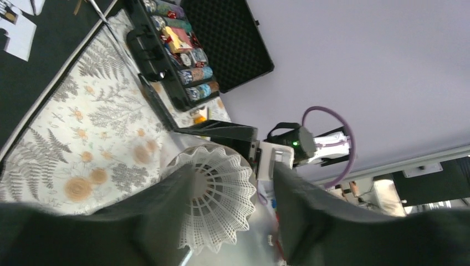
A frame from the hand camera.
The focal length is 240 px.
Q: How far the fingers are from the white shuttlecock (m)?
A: 0.027 m
